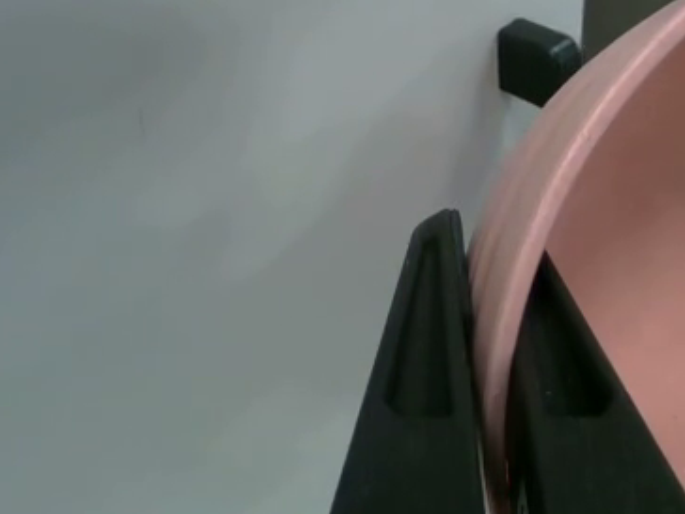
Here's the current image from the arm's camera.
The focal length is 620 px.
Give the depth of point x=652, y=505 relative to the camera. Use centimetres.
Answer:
6.1 cm.
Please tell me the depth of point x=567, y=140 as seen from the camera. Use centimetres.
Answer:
8.2 cm.
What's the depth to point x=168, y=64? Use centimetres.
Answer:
12.0 cm.
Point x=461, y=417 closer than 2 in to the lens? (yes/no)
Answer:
No.
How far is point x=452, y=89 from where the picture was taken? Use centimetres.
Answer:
17.3 cm.
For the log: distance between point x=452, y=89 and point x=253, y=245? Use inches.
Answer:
2.8 in.
